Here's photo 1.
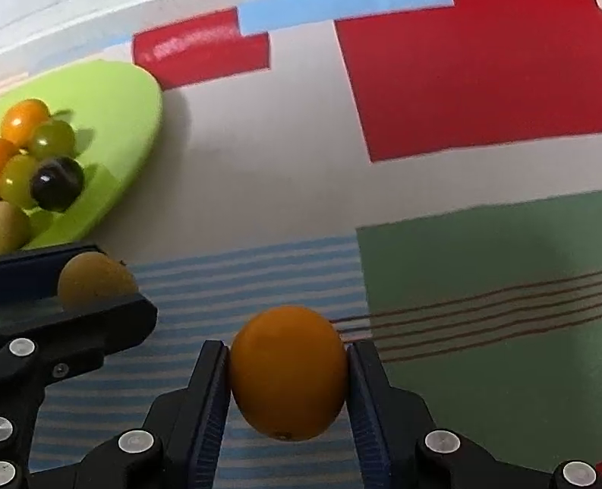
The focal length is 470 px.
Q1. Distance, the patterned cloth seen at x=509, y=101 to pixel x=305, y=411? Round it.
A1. Around 20 cm.

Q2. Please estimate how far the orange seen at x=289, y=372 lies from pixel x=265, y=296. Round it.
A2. approx 7 cm

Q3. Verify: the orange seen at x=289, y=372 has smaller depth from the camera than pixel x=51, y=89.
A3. yes

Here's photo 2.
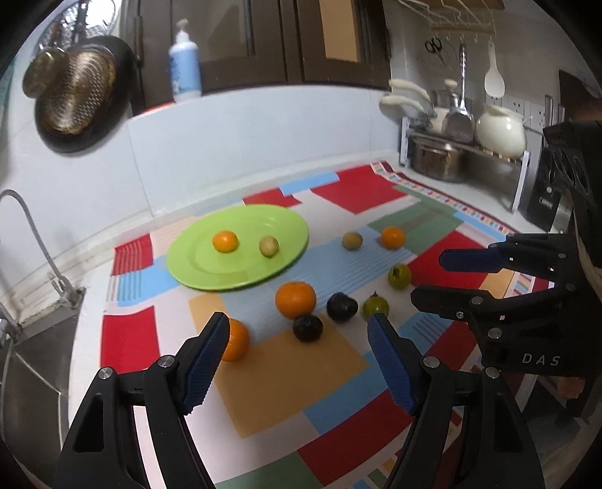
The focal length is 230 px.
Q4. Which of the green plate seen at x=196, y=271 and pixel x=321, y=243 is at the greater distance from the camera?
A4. I'd go with pixel x=321, y=243.

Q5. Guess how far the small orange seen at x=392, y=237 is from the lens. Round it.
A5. Estimated at 30 cm.

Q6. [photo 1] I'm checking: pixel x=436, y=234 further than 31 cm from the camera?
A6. no

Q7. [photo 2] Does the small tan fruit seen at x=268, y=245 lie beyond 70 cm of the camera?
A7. no

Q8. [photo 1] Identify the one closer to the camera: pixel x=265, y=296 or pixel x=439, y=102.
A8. Pixel x=265, y=296 is closer to the camera.

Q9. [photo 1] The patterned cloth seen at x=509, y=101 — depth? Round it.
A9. 22 cm.

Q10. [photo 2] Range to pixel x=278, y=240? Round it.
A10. 34 cm from the camera.

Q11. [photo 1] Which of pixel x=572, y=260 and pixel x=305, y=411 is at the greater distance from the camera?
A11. I'd go with pixel x=572, y=260.

